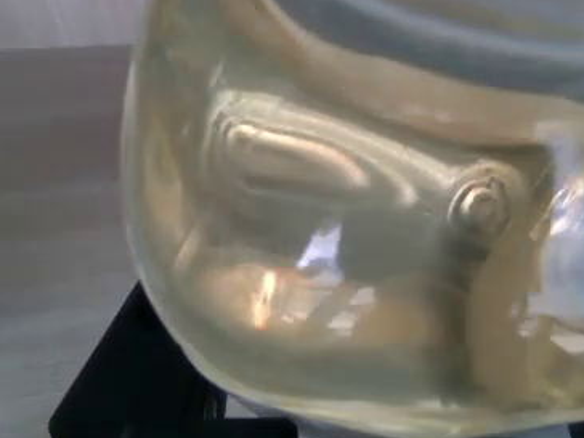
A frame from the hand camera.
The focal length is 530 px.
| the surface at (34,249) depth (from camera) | 0.46 m. |
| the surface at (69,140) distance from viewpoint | 0.54 m. |
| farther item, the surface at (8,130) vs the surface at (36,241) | The surface at (8,130). |
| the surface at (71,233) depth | 0.48 m. |
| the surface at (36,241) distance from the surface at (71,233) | 0.03 m. |
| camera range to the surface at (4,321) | 0.42 m. |
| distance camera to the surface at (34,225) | 0.48 m. |
